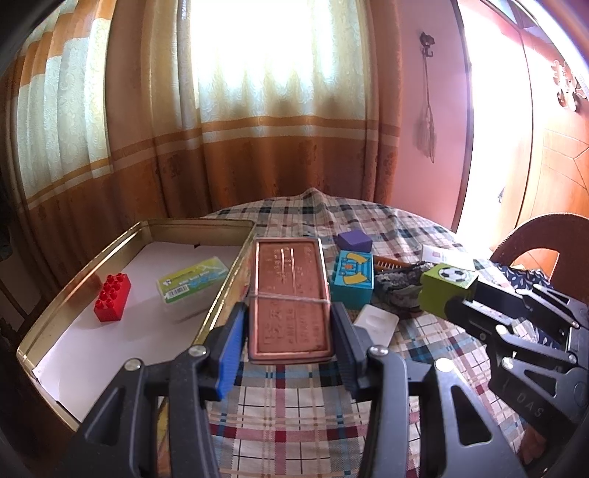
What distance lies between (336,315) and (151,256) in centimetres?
29.2

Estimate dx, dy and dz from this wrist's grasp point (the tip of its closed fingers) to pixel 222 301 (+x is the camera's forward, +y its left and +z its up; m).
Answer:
(0.040, 0.051, -0.005)

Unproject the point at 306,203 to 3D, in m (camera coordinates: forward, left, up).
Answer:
(0.447, -0.038, 0.098)

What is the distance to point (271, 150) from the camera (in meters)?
0.630

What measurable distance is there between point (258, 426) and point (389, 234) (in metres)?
0.324

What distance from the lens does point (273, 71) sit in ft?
1.715

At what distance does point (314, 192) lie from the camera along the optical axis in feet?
1.494

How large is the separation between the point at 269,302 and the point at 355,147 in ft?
2.172

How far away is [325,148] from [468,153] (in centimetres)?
74.9

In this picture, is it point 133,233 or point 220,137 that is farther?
point 220,137

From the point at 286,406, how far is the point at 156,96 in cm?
82.2

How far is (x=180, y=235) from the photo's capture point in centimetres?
31.2

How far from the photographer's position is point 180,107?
1.728ft

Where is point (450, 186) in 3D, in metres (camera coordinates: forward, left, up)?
(0.820, -0.764, 0.305)

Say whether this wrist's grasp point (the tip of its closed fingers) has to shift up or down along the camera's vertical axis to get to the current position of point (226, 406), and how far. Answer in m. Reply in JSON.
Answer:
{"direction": "down", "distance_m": 0.080}

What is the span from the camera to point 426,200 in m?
0.847

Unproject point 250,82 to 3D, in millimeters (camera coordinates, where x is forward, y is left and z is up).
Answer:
(517, 108, 496)

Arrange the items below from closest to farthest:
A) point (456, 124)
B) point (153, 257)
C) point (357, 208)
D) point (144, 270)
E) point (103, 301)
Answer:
point (103, 301)
point (144, 270)
point (153, 257)
point (357, 208)
point (456, 124)

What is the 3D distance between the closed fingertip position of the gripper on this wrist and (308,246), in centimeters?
4.0

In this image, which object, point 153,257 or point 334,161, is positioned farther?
point 334,161

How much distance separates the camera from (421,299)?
0.148 metres

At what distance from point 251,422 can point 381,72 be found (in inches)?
31.94

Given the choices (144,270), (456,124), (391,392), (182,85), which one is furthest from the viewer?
(456,124)

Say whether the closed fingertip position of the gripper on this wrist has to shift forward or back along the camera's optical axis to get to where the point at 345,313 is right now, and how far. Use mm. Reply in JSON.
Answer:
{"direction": "back", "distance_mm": 27}

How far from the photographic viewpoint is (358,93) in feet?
1.736

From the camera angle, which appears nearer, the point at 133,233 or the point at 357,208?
the point at 133,233

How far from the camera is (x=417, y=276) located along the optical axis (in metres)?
0.206
